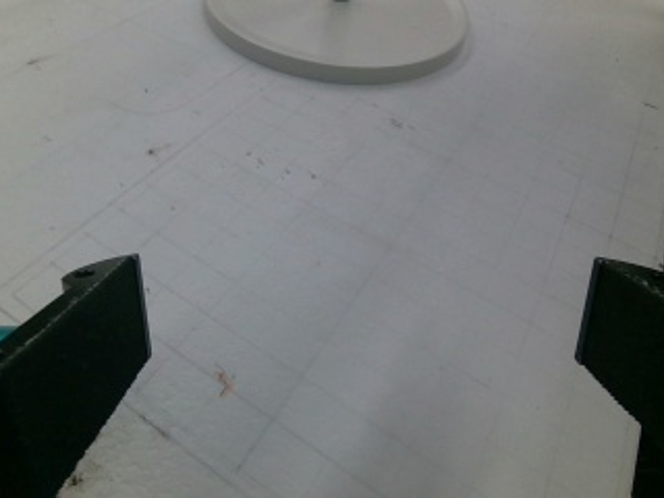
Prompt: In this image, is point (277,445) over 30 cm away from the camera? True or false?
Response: false

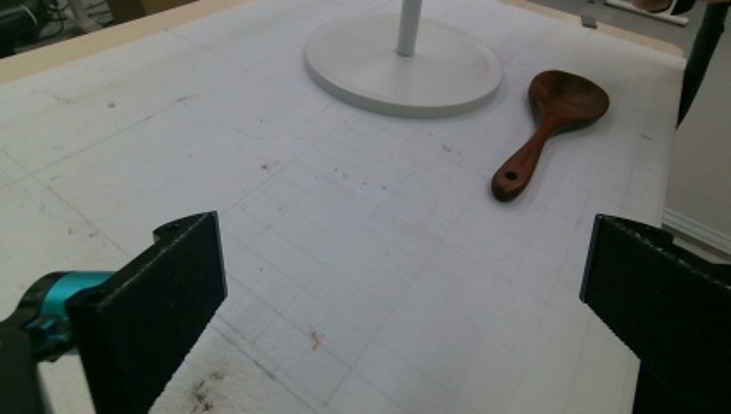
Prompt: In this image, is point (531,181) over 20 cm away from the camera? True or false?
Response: true

